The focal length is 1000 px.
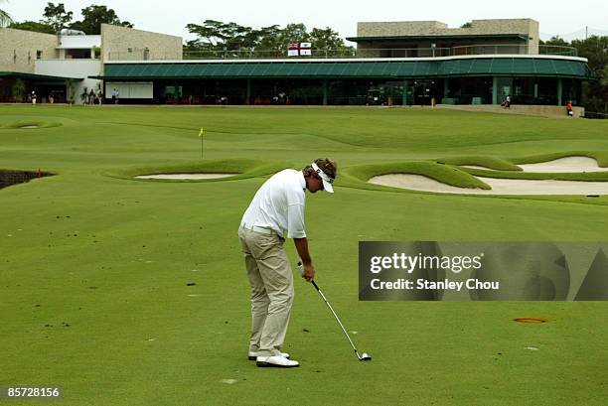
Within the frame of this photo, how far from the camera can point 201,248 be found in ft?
55.4

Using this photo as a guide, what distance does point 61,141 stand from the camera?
51.6 metres

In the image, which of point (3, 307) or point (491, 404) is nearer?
point (491, 404)

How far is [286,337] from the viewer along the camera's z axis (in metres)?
10.9

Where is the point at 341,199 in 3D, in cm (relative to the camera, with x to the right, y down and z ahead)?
(92, -10, 2458)

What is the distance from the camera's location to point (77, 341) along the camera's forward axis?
10.4m

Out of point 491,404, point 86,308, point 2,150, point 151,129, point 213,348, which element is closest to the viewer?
point 491,404

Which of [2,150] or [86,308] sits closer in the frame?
[86,308]

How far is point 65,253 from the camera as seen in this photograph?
1642cm

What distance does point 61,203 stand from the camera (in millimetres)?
23453

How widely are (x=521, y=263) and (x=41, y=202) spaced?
672 inches

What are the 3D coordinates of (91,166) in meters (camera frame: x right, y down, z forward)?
(-7.78, -1.35, 36.66)

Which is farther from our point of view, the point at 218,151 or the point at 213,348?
the point at 218,151

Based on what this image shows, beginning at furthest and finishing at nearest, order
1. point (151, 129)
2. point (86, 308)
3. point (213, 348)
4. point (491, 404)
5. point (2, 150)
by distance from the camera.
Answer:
1. point (151, 129)
2. point (2, 150)
3. point (86, 308)
4. point (213, 348)
5. point (491, 404)

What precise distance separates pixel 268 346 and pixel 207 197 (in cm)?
1547

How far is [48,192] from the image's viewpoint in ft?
87.9

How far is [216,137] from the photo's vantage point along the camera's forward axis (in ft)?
195

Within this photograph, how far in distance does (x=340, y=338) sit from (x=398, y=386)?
1964mm

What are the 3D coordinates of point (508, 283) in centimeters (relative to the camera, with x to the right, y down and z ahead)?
(190, 75, 930)

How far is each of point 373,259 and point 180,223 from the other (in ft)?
35.7

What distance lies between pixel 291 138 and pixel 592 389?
49.3m

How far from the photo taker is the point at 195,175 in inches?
1399

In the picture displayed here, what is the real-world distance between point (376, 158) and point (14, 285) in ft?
103
